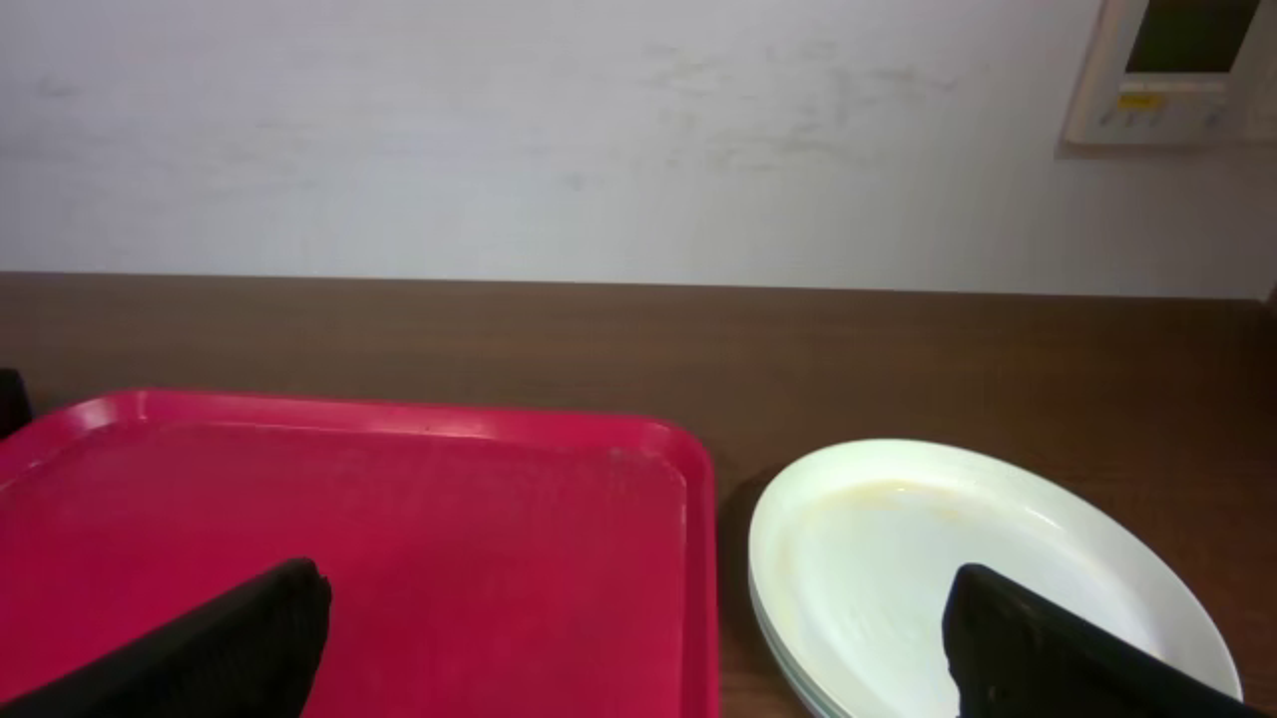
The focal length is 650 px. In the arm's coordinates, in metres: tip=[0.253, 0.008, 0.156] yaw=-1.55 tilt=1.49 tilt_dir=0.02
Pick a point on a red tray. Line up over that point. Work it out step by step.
Red tray: at (503, 529)
Spot straight below the gripper: below the picture
Offset right in the picture ~ -0.069 m
Offset up in the picture ~ 0.186 m
Picture right, in the arm's axes = (cos(yaw), sin(yaw)) = (cos(-1.55), sin(-1.55)) = (0.021, -1.000)
Picture up, in the arm's axes = (-sin(yaw), cos(yaw)) = (1.000, 0.021)
Move = offset right * picture right + offset up * picture up = -0.069 * (0.021, -1.000) + 0.186 * (1.000, 0.021) = (0.185, 0.073) m
New position = tip + move = (0.253, 0.008) + (0.185, 0.073) = (0.438, 0.081) m
Length of the move = sqrt(0.185**2 + 0.073**2) = 0.199 m
Lined up before moving (within 0.02 m)? 0.199 >= 0.02, so no
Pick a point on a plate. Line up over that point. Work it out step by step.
Plate: at (888, 509)
Spot straight below the gripper: below the picture
Offset right in the picture ~ 0.133 m
Offset up in the picture ~ 0.192 m
Picture right, in the arm's axes = (cos(yaw), sin(yaw)) = (cos(-1.55), sin(-1.55)) = (0.021, -1.000)
Picture up, in the arm's axes = (-sin(yaw), cos(yaw)) = (1.000, 0.021)
Move = offset right * picture right + offset up * picture up = 0.133 * (0.021, -1.000) + 0.192 * (1.000, 0.021) = (0.195, -0.129) m
New position = tip + move = (0.253, 0.008) + (0.195, -0.129) = (0.448, -0.121) m
Length of the move = sqrt(0.195**2 + (-0.129)**2) = 0.234 m
Lined up before moving (within 0.02 m)? 0.234 >= 0.02, so no
